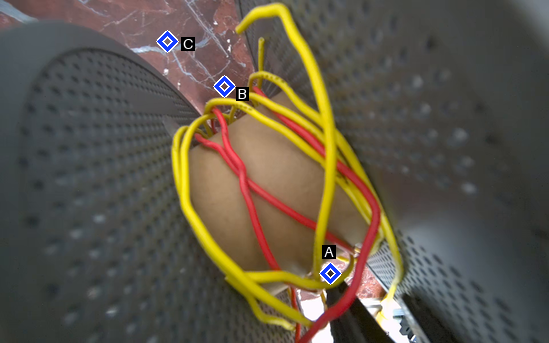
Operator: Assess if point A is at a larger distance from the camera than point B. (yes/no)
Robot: no
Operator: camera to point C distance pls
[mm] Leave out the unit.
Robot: 163
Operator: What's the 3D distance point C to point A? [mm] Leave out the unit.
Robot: 202
